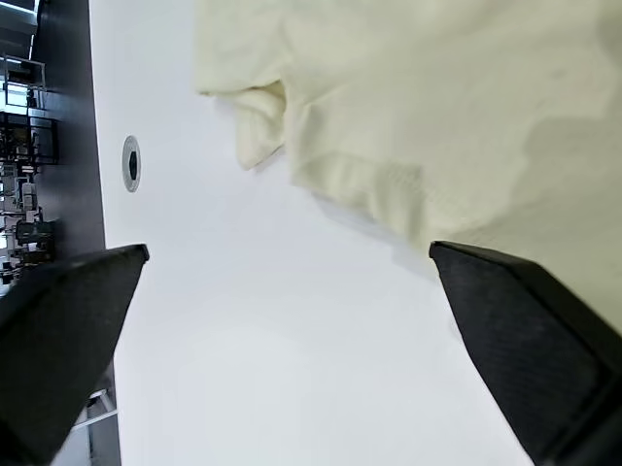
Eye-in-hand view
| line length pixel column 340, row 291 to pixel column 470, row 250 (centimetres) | 9.1 |
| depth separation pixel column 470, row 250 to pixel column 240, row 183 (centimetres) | 14.1 |
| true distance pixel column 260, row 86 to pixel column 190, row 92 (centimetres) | 11.4 |
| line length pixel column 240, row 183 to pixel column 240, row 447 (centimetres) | 20.8 |
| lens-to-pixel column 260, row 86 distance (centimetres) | 18.3 |
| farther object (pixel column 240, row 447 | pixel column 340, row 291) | pixel column 240, row 447 |
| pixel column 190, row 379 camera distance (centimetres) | 28.7 |
